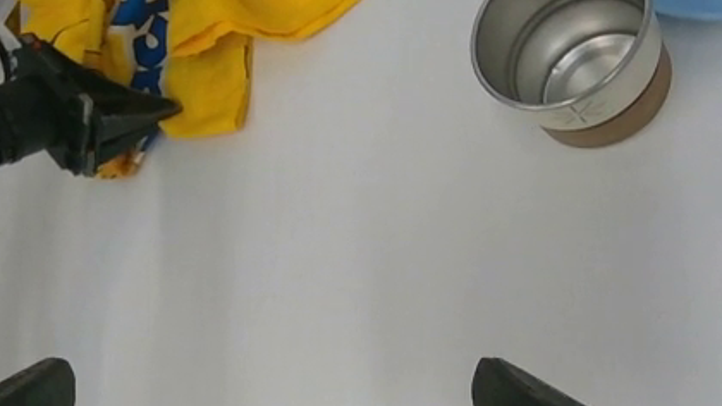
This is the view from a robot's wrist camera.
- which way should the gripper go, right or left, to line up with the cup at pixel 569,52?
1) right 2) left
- 1
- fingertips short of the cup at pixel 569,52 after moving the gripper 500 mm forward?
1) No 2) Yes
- 1
